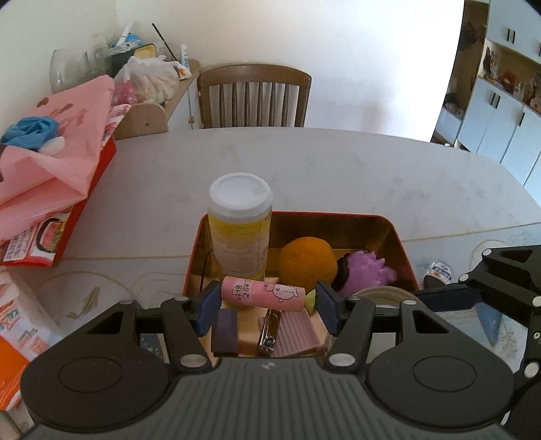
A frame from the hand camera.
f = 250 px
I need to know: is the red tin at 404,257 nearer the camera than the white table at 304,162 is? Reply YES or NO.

YES.

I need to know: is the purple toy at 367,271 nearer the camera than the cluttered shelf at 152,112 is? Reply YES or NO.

YES.

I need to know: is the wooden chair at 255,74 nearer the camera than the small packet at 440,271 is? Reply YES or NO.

NO.

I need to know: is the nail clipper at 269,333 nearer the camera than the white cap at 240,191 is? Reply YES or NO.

NO.

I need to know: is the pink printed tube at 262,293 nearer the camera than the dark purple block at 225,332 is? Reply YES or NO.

YES.

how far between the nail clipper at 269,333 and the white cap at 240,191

0.114 metres.

